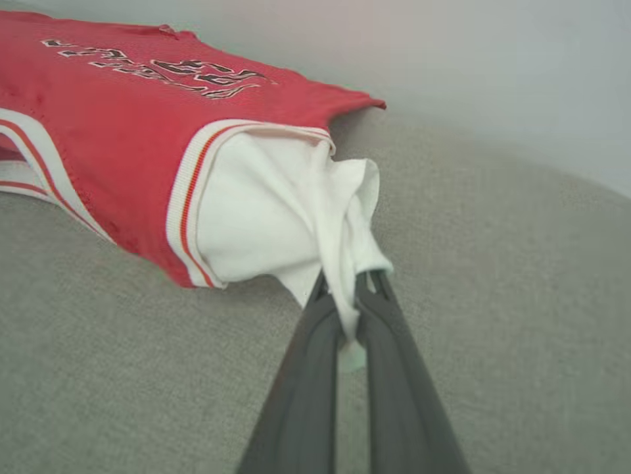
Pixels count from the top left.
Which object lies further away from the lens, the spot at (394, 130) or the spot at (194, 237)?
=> spot at (394, 130)
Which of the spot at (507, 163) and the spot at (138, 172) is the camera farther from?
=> spot at (507, 163)
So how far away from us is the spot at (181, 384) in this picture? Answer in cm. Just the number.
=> 18.5
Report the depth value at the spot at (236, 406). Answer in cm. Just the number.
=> 18.1
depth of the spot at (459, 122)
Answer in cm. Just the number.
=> 48.1
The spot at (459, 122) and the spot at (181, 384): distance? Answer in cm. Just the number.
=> 49.8
